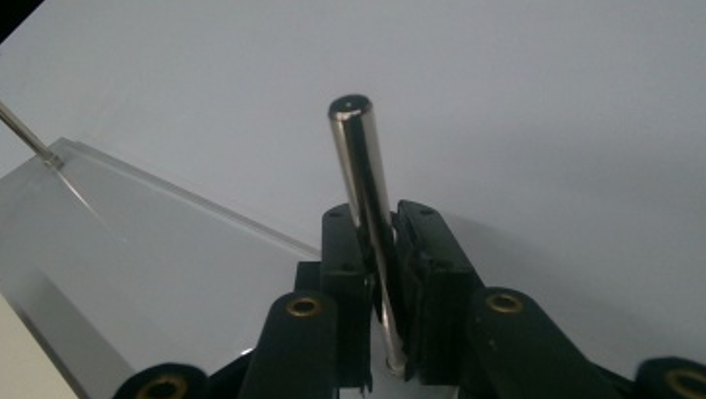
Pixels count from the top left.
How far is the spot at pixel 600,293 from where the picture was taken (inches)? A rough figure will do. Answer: Roughly 4 in.
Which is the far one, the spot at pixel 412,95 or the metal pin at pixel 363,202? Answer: The spot at pixel 412,95.
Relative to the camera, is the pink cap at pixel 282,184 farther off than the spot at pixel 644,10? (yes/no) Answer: Not in this picture.
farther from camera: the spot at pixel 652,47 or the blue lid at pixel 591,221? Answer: Not visible.
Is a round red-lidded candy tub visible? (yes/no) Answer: No.
